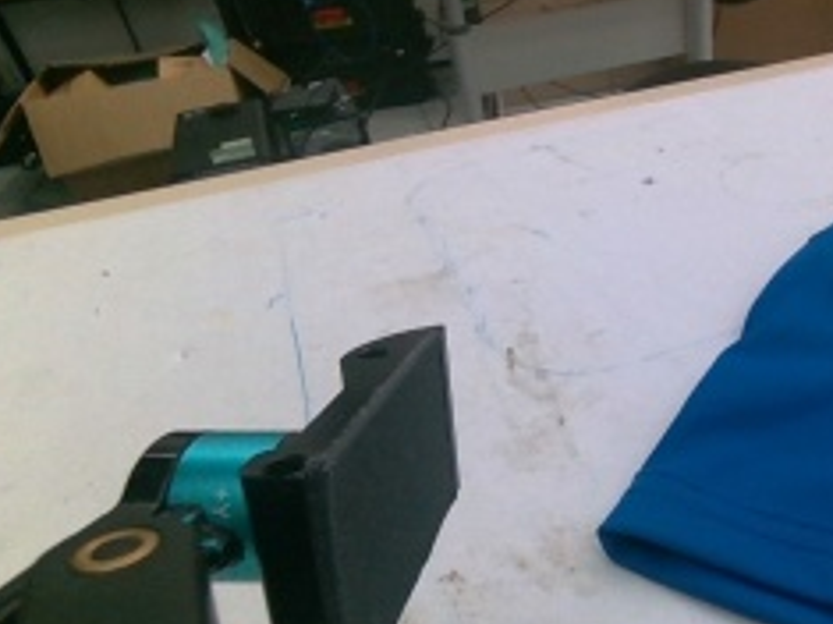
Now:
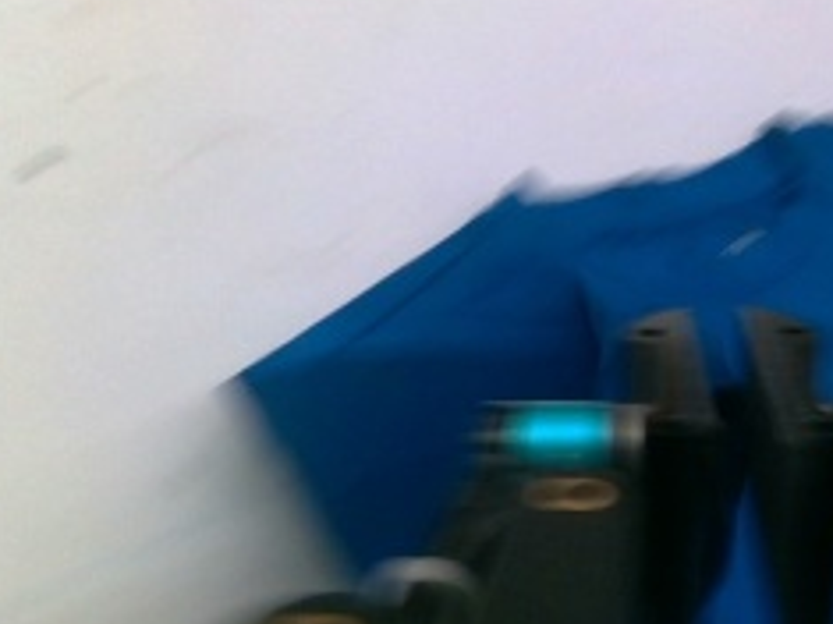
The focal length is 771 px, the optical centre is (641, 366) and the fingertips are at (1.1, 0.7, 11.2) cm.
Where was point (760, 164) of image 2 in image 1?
out of view
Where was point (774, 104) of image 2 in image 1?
out of view
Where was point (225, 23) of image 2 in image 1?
[724, 118]
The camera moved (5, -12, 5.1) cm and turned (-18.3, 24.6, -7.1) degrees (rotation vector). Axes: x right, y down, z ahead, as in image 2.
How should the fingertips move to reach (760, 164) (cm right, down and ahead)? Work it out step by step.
Same point in image 1: out of view, so can't triangulate
Depth by eye ≈ 29.5 cm
Right of the camera = (x - centre x) × depth / focal length = (760 - 641) × 29.5 / 771 = 4.6 cm
Down from the camera = (y - centre y) × depth / focal length = (164 - 366) × 29.5 / 771 = -7.7 cm
From the fingertips = (right, down, depth) - fingertips = (4.6, -7.7, 29.5) - (1.1, 0.7, 11.2) = (3.5, -8.4, 18.3) cm
Between the fingers? no
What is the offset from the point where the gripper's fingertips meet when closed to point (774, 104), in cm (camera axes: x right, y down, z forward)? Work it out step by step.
Same point in image 1: out of view, so can't triangulate
Depth by eye ≈ 33.9 cm
Right of the camera = (x - centre x) × depth / focal length = (774 - 641) × 33.9 / 771 = 5.8 cm
Down from the camera = (y - centre y) × depth / focal length = (104 - 366) × 33.9 / 771 = -11.5 cm
From the fingertips = (right, down, depth) - fingertips = (5.8, -11.5, 33.9) - (1.1, 0.7, 11.2) = (4.7, -12.2, 22.7) cm
Between the fingers? no
